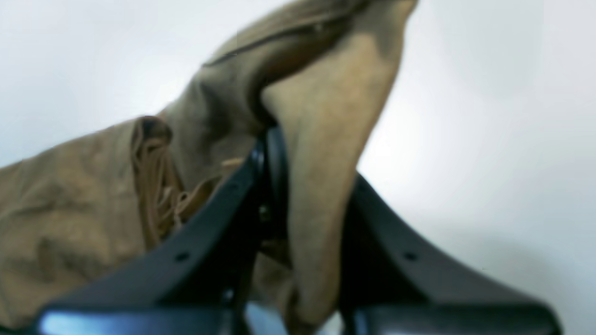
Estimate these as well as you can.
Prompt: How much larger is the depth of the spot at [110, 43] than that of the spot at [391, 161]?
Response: 46 millimeters

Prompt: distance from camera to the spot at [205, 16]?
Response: 264 millimeters

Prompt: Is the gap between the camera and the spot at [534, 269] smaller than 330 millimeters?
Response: Yes

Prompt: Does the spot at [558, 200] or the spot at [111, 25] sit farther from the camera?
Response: The spot at [111, 25]

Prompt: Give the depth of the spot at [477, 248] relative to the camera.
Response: 194 millimeters

